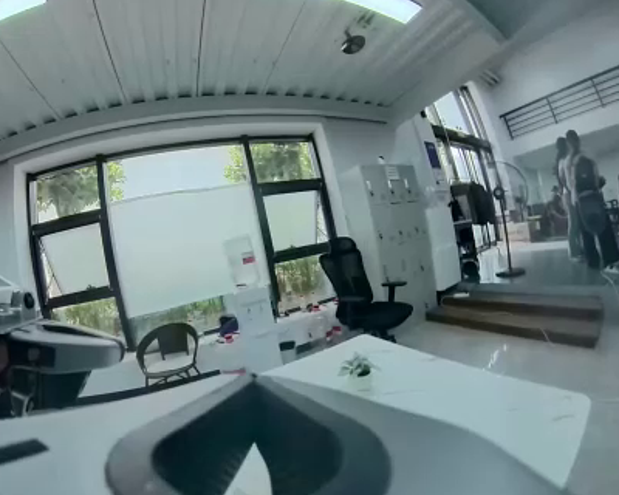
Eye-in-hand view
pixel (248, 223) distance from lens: 2.62 metres
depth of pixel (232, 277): 2.03 metres
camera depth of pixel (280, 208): 2.86 metres
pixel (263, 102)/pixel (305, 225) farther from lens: Pixel (305, 225)
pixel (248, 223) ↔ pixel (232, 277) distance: 0.82 metres
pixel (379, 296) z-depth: 2.49 metres
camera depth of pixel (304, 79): 2.33 metres
